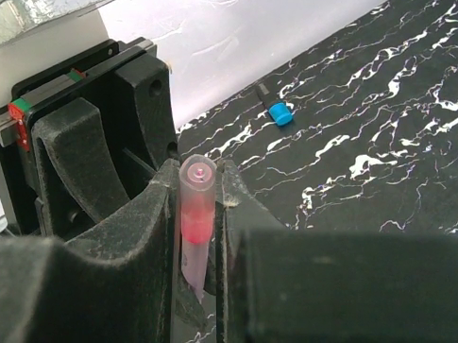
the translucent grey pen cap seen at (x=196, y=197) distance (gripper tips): 19 mm
